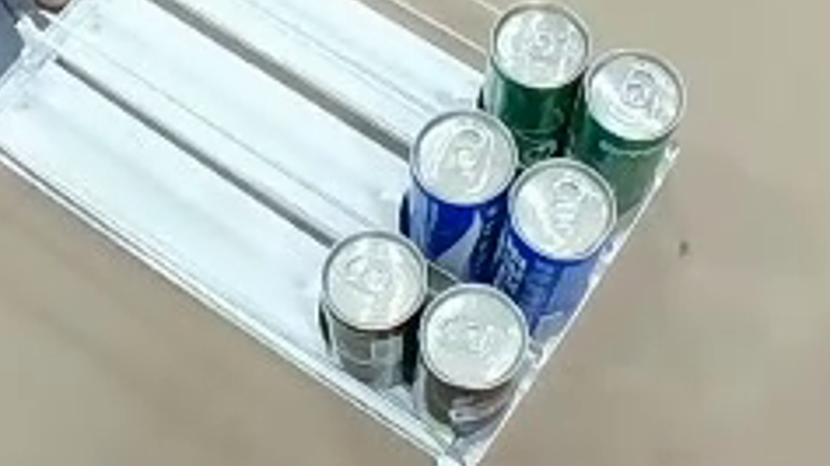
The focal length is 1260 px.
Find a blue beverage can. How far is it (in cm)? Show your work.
Location: (562, 204)
Edge pixels: (510, 228), (593, 266)
Span in pixels = √((593 − 510)² + (266 − 228)²) = 91 px
Actual span ≈ 4.3 cm
Depth = focal length × actual span ÷ span in pixels = 1260 × 4.3 ÷ 91 = 59.5 cm
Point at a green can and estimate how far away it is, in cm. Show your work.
Location: (537, 57)
Edge pixels: (488, 70), (576, 92)
Span in pixels = √((576 − 488)² + (92 − 70)²) = 91 px
Actual span ≈ 4.6 cm
Depth = focal length × actual span ÷ span in pixels = 1260 × 4.6 ÷ 91 = 63.7 cm
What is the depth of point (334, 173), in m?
0.75
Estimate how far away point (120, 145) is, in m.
0.77
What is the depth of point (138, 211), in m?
0.75
